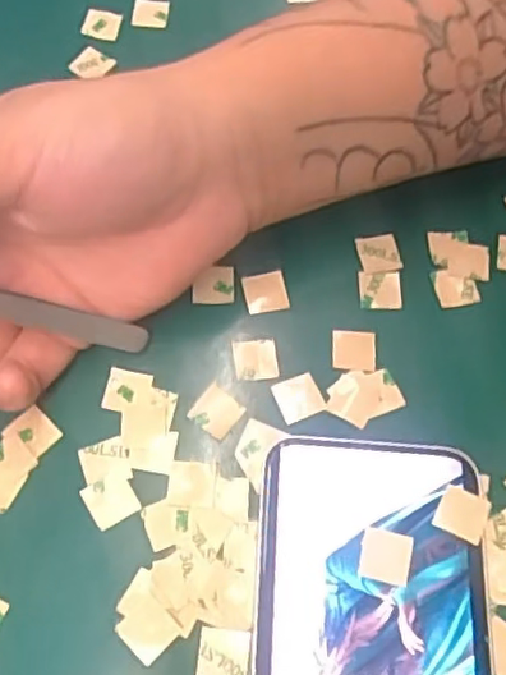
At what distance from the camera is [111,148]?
0.21 meters

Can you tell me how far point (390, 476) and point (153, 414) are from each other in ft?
0.27

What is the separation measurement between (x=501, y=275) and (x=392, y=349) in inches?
2.10

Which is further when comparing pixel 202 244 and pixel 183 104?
pixel 202 244

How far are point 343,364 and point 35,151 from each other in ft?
0.42

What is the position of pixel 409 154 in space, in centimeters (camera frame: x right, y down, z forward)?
(5.3, -6.3, 26.8)

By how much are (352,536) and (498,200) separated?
14.9 cm

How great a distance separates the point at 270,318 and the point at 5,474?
10.7cm

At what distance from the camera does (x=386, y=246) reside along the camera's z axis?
0.30 m

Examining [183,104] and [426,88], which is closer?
[183,104]

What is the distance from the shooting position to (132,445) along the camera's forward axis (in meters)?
0.26

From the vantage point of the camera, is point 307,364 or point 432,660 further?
point 307,364

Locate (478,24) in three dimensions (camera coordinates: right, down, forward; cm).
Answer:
(7.3, -10.2, 25.8)

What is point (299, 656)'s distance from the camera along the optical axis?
0.23 m

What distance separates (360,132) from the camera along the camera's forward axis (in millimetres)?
255

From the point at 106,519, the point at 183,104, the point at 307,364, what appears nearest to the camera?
the point at 183,104

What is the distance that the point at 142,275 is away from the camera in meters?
0.25

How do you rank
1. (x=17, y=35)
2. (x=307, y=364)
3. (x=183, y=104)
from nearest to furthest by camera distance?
(x=183, y=104) < (x=307, y=364) < (x=17, y=35)

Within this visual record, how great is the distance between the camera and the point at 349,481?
0.25 m

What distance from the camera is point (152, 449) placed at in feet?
0.84

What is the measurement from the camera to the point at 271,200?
0.25 m

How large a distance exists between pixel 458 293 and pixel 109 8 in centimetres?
19.7

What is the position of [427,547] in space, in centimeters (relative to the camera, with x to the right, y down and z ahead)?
(5.4, 6.6, 24.2)
